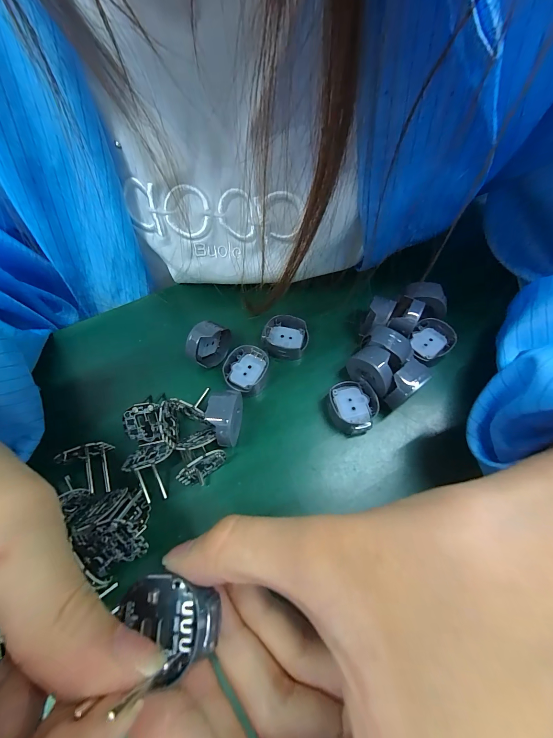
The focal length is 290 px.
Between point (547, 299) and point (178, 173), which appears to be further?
point (178, 173)

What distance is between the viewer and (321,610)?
0.067 m

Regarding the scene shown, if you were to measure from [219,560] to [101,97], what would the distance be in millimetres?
199

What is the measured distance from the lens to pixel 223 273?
0.635ft

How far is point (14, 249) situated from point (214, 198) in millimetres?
140

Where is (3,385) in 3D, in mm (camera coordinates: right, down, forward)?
(-111, 6, 117)

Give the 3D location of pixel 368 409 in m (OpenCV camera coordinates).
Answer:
(0.051, 0.023, 0.158)

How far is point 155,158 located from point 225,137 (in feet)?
0.139

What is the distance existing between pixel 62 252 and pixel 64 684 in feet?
0.700

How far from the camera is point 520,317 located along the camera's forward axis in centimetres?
14.3

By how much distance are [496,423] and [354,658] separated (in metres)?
0.087

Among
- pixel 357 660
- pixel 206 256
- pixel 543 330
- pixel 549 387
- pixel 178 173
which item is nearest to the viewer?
pixel 357 660

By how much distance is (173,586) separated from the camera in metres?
0.085

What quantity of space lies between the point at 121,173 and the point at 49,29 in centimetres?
5.2

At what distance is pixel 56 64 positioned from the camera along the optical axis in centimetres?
12.5

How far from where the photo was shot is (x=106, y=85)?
13.1 cm

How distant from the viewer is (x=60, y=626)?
0.068m

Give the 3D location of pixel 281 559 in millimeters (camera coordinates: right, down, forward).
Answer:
(1, 50, 75)

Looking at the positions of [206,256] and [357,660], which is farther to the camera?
[206,256]

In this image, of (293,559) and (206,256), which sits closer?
(293,559)

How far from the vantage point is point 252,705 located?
7.9 centimetres

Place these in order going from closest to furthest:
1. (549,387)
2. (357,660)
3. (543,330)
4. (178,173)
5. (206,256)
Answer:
(357,660), (549,387), (543,330), (178,173), (206,256)

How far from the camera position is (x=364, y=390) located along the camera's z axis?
16.3cm
